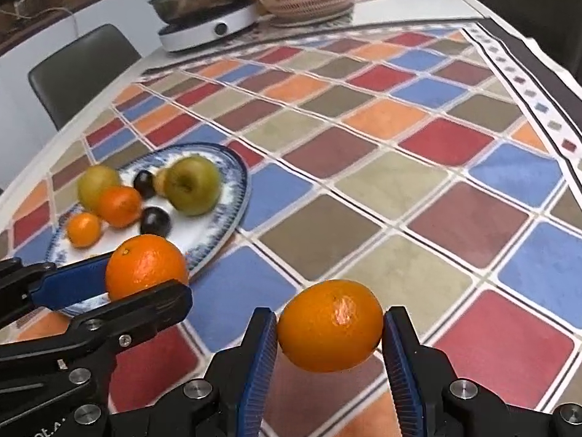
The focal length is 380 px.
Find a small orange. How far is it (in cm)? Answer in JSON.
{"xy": [331, 326], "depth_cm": 10.6}
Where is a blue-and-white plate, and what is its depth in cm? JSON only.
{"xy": [201, 234], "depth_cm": 27.8}
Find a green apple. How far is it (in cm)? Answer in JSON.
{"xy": [192, 184], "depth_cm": 28.1}
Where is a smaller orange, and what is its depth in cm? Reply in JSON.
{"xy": [120, 204], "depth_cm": 29.6}
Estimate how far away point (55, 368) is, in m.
0.086
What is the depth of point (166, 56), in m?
0.792
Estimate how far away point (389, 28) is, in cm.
61.2
